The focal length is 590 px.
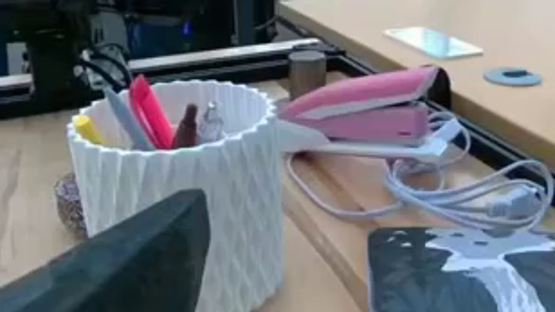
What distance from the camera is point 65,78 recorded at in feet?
2.307

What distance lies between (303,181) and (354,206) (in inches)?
2.37

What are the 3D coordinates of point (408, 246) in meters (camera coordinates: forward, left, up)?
(0.400, -0.091, -0.062)

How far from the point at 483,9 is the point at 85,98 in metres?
0.792

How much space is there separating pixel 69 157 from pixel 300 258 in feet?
0.911

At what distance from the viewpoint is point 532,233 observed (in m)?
0.410

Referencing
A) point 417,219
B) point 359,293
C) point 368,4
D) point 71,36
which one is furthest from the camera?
point 368,4

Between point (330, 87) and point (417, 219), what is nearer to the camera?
point (417, 219)

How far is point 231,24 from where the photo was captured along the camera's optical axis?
102.81 inches

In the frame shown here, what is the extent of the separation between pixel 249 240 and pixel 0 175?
1.025ft

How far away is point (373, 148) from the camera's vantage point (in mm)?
501

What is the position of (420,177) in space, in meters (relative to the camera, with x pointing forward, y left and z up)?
(0.509, -0.128, -0.019)

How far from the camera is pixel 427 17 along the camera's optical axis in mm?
1065

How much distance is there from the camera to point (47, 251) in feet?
1.432

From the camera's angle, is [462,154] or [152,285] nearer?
[152,285]

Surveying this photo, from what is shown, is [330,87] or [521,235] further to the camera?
[330,87]

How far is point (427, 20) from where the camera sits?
1.050 metres

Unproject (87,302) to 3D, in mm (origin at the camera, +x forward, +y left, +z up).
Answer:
(70, 21, -17)

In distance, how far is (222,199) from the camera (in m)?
0.318

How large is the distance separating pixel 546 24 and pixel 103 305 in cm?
108.8

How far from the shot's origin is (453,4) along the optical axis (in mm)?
1167

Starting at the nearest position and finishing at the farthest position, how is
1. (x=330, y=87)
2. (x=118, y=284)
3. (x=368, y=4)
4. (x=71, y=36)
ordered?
1. (x=118, y=284)
2. (x=330, y=87)
3. (x=71, y=36)
4. (x=368, y=4)

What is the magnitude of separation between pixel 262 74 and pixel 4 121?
1.021ft
